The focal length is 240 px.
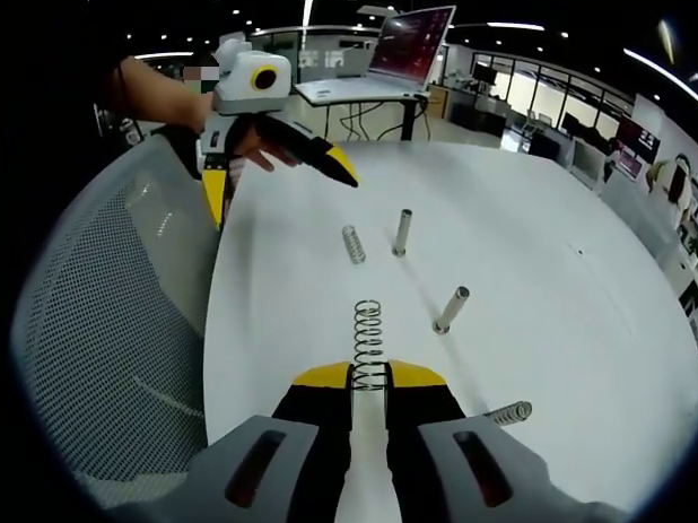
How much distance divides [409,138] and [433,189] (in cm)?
37.6

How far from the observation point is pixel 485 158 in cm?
56.8

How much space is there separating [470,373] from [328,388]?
0.157 m

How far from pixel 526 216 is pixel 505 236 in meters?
0.120

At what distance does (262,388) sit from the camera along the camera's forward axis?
0.168 metres

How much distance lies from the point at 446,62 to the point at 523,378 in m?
6.350

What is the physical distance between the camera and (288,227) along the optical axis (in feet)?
1.022

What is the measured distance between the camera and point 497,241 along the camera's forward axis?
0.997ft

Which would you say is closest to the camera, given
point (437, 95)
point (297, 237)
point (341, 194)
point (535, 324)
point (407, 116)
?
point (535, 324)

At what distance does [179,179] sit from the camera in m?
0.246

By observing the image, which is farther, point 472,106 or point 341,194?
point 472,106

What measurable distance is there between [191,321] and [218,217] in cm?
13.9

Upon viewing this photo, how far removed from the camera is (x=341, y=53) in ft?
12.493

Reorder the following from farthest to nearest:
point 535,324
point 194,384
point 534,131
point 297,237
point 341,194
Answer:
point 534,131 > point 341,194 > point 297,237 > point 535,324 > point 194,384

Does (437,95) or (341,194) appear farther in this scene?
(437,95)

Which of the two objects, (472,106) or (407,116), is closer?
(407,116)

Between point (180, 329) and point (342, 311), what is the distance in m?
0.172

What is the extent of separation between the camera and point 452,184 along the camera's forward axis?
16.44 inches

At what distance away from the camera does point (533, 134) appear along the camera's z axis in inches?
118.54

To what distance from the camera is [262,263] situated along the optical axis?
0.265 metres

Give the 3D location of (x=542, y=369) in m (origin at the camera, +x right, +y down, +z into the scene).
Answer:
(0.196, 0.113, 0.166)

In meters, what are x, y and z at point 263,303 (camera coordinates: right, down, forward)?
(-0.086, 0.042, 0.227)

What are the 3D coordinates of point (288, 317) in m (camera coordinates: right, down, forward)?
(-0.057, 0.053, 0.217)
